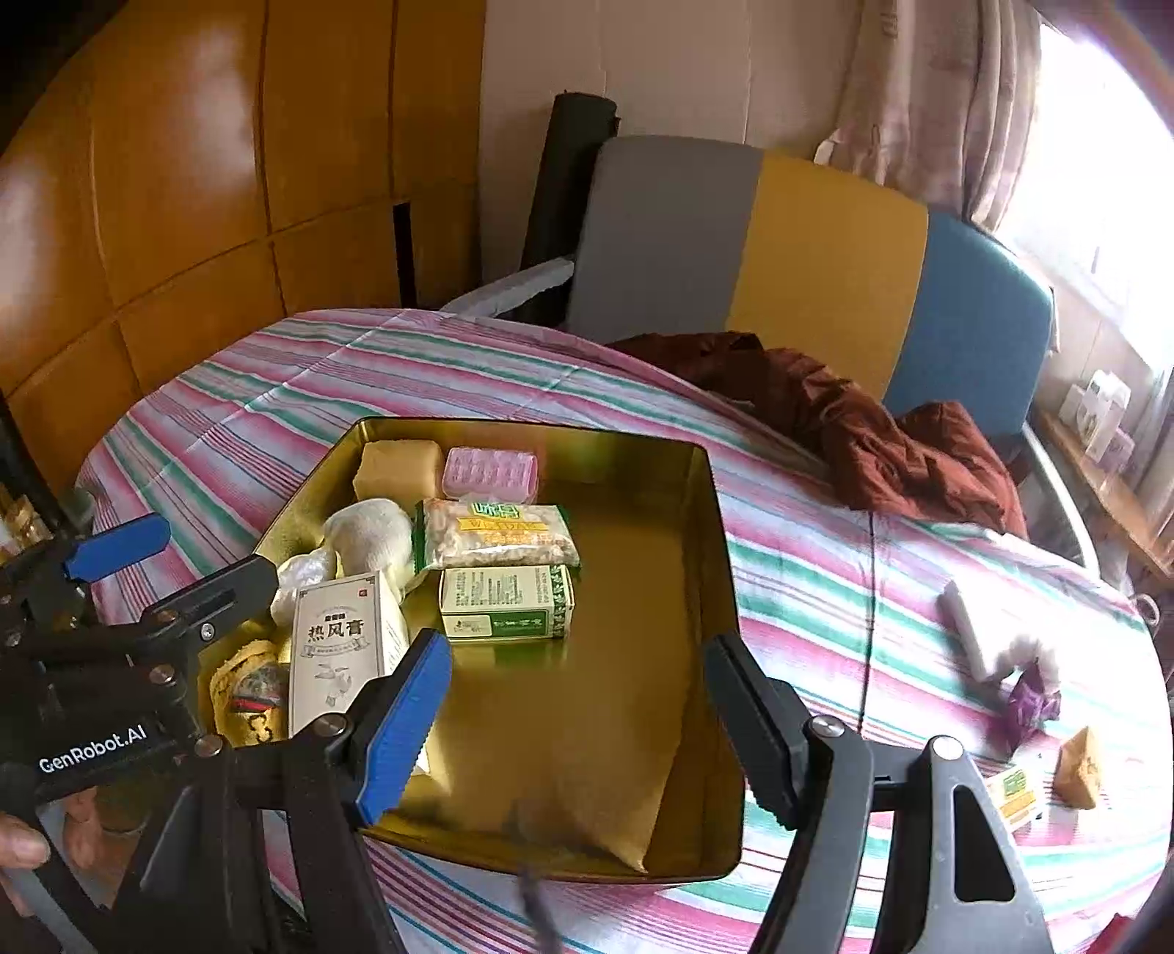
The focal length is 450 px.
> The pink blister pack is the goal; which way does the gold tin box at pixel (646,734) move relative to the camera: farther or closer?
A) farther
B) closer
A) farther
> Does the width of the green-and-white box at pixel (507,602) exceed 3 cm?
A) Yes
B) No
A) Yes
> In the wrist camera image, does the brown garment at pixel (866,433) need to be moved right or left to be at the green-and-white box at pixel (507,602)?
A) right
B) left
B) left
